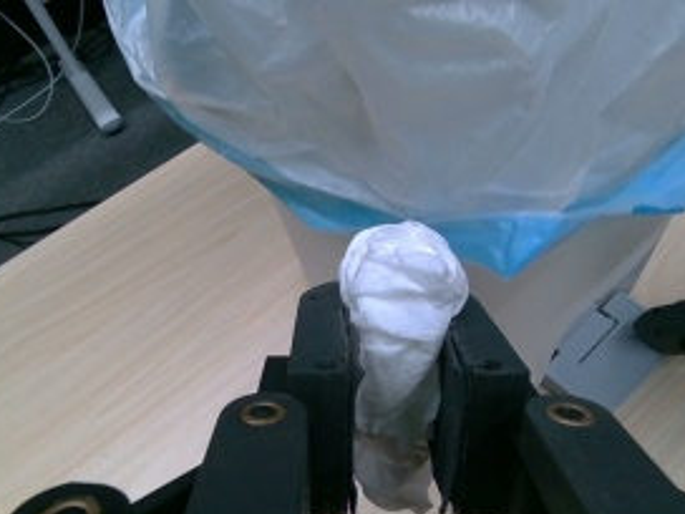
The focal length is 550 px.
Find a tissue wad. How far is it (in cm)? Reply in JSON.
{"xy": [401, 268], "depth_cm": 9.4}
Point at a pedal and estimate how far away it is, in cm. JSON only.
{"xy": [595, 361], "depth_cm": 28.1}
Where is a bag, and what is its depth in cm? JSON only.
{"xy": [459, 104], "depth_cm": 12.2}
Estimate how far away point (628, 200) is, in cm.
14.4
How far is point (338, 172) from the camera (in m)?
0.16
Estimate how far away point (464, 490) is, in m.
0.08
